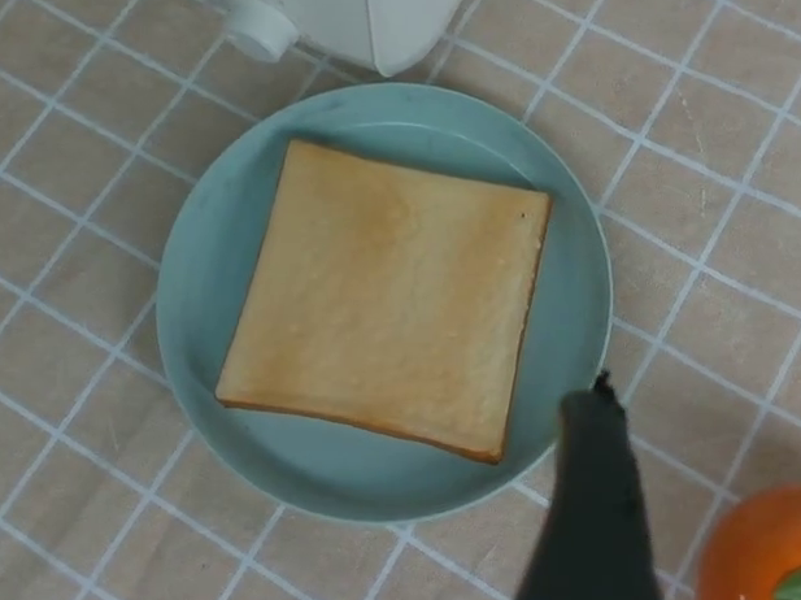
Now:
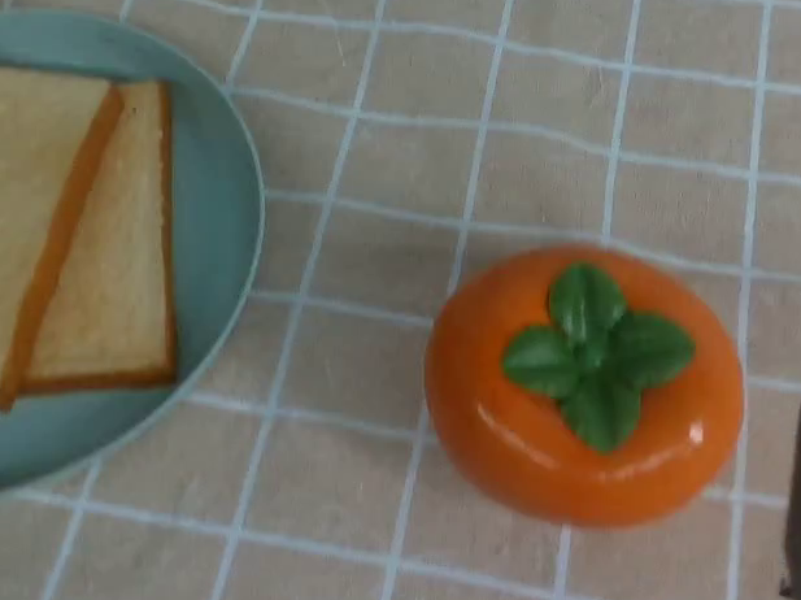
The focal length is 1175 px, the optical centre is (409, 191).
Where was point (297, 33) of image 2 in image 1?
[671, 171]
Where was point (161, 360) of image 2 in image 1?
[496, 449]
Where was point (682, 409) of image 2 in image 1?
out of view
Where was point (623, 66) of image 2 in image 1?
out of view
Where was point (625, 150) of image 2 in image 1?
out of view
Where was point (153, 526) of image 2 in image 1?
[456, 570]
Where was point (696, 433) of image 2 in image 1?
out of view
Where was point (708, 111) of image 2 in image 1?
out of view
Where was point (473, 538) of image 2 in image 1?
out of view
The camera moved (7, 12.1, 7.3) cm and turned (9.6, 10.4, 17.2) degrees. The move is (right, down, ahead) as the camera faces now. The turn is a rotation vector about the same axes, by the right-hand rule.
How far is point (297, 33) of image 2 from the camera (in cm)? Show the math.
Match in image 1: (671, 171)
Lens distortion: small
With the camera's turn undone = (671, 171) rotated by (-9.6, -10.4, -17.2) degrees = (469, 321)
Shift in y = 321 - 33 = 288 px
Pixels from centre = 321 - 191 = 130 px
Depth = (focal length · move down - pixels from centre · move ahead) / shift = (1175 · 12.1 - 130 · 7.3) / 288 = (14217.5 - 949) / 288 = 13268.5 / 288 = 46.1 cm
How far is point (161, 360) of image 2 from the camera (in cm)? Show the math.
Match in image 1: (496, 449)
Lens distortion: small
With the camera's turn undone = (496, 449) rotated by (-9.6, -10.4, -17.2) degrees = (390, 654)
Shift in y = 654 - 360 = 294 px
Pixels from centre = 654 - 191 = 463 px
Depth = (focal length · move down - pixels from centre · move ahead) / shift = (1175 · 12.1 - 463 · 7.3) / 294 = (14217.5 - 3379.9) / 294 = 10837.6 / 294 = 36.9 cm
